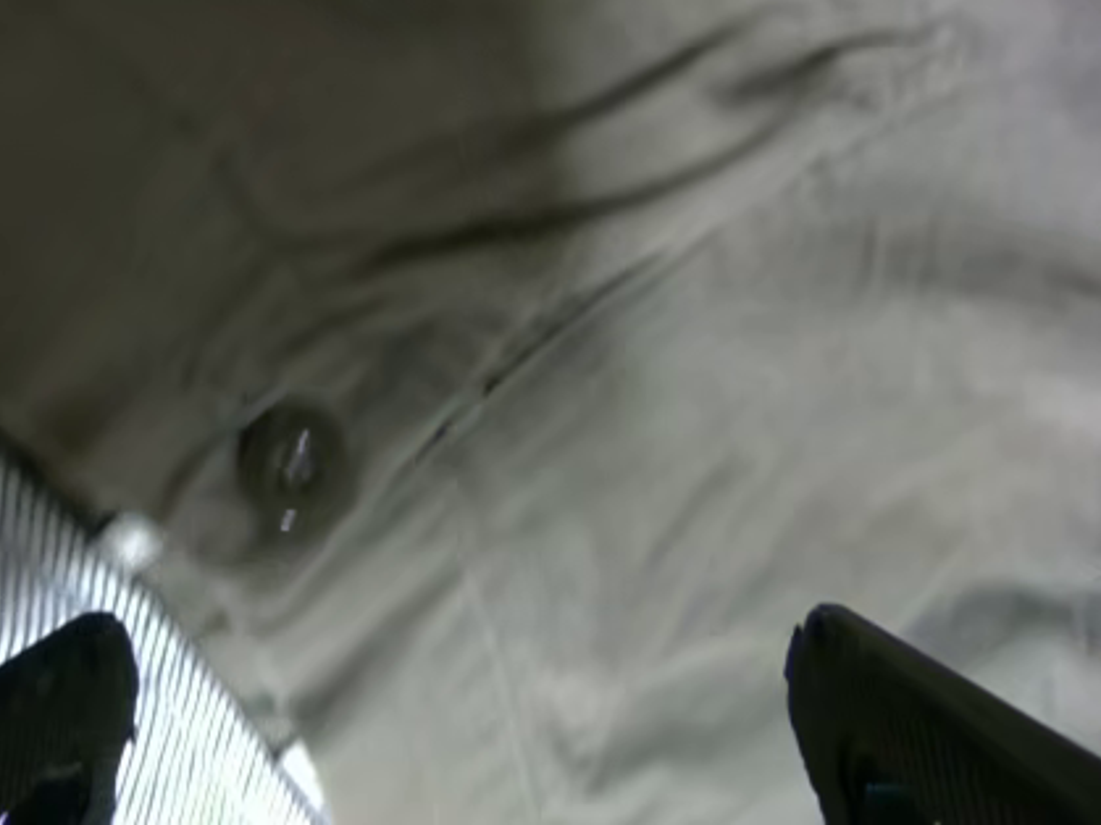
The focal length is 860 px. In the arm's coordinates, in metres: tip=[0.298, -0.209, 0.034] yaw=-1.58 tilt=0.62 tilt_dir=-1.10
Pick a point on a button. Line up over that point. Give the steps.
Button: pixel (290, 458)
Going straight down, the gripper lands at: (309, 531)
Gap right in the image ~ -0.002 m
Gap up in the image ~ 0.012 m
Image right, in the arm's axes = (cos(yaw), sin(yaw)) = (cos(-1.58), sin(-1.58)) = (-0.009, -1.000)
Image up, in the arm's axes = (-sin(yaw), cos(yaw)) = (1.000, -0.009)
Move = gap right * image right + gap up * image up = -0.002 * (-0.009, -1.000) + 0.012 * (1.000, -0.009) = (0.012, 0.002) m
New position = tip + move = (0.298, -0.209) + (0.012, 0.002) = (0.310, -0.207) m
Distance to move = sqrt(0.012**2 + 0.002**2) = 0.012 m
Lined up to begin with (within 0.02 m)? 0.012 < 0.02, so yes
